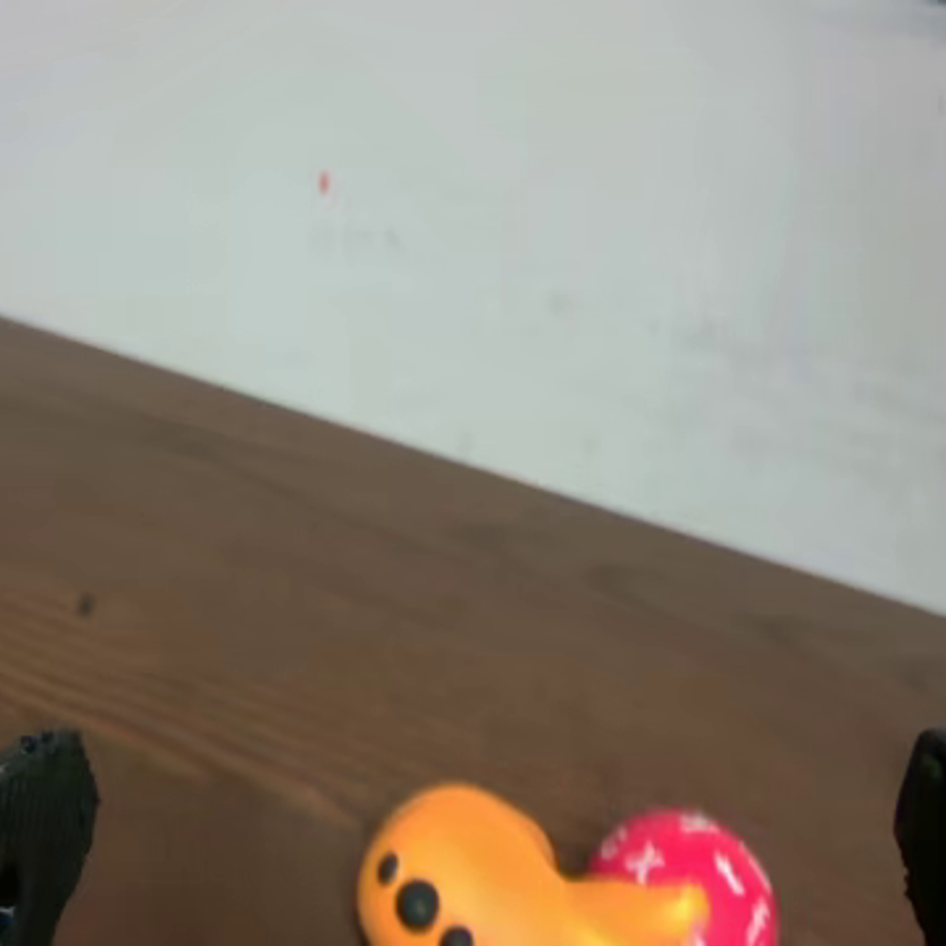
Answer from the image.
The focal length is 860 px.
Operator: If the red ball at 671,844 were turned to face toward the yellow duck toy at 461,881, which way would it face in the image, right or left?
Robot: left
Operator: In a horizontally flipped copy of this photo, which side would the red ball at 671,844 be on compared with the yellow duck toy at 461,881, right or left?
Robot: left
